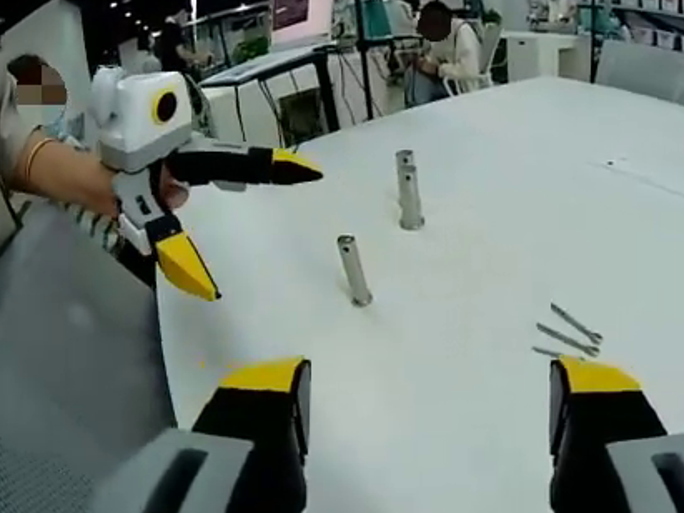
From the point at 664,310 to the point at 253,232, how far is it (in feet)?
1.418

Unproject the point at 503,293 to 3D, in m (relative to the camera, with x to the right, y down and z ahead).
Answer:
(0.126, 0.032, 0.257)

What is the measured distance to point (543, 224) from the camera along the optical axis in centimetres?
31.4

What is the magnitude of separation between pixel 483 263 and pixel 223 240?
0.300 meters

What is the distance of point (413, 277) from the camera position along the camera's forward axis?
11.83 inches

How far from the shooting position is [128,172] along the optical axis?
0.735 ft

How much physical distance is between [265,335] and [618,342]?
0.270 m

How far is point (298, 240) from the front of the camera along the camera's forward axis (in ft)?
1.267

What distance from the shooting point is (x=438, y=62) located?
6.673 ft

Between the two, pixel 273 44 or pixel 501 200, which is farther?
pixel 273 44

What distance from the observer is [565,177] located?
0.376 m

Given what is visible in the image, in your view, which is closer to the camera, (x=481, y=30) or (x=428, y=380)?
(x=428, y=380)

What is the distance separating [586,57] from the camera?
271.2 centimetres

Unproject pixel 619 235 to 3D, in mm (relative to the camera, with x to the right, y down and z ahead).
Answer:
(270, -12, 267)

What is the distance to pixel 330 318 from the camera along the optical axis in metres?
0.282

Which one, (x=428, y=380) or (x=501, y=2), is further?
(x=501, y=2)

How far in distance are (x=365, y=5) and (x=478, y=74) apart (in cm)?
88.9

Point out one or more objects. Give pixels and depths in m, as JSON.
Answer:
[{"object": "lone metal pin", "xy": [351, 270], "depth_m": 0.266}, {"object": "cotter pins", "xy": [566, 337], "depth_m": 0.207}]
